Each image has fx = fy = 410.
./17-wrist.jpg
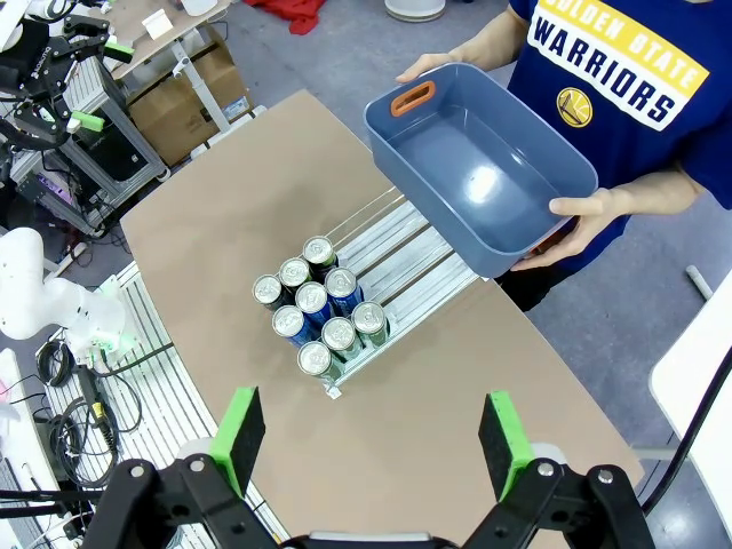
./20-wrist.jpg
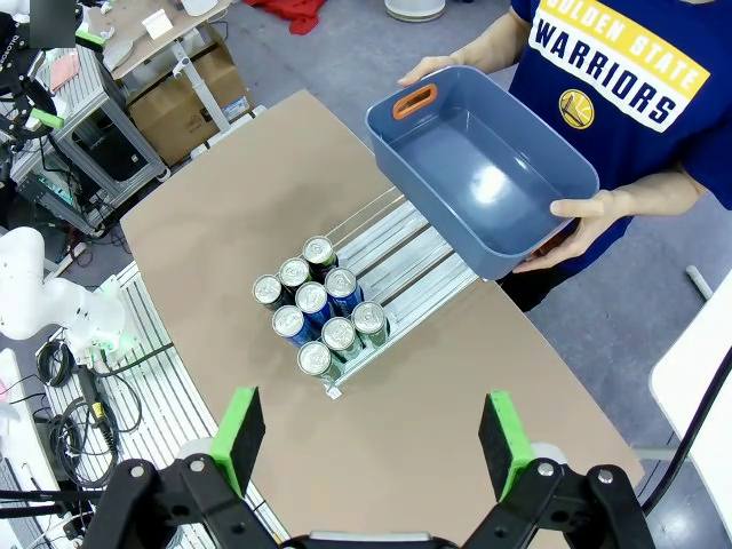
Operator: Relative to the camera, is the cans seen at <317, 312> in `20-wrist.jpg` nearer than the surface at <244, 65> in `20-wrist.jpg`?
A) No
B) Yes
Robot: B) Yes
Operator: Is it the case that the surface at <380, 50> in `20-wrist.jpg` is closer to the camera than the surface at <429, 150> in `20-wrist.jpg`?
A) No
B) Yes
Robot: A) No
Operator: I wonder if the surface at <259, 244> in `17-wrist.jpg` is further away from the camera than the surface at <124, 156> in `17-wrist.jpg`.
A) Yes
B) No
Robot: B) No
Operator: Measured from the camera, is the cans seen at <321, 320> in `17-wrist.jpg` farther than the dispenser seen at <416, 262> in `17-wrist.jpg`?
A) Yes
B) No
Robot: B) No
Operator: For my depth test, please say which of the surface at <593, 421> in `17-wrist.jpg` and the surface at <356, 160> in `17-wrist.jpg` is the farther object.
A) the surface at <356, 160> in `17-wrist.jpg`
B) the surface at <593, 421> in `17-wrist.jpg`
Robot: A) the surface at <356, 160> in `17-wrist.jpg`
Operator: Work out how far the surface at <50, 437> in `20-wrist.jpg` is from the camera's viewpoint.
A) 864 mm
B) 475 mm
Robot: A) 864 mm
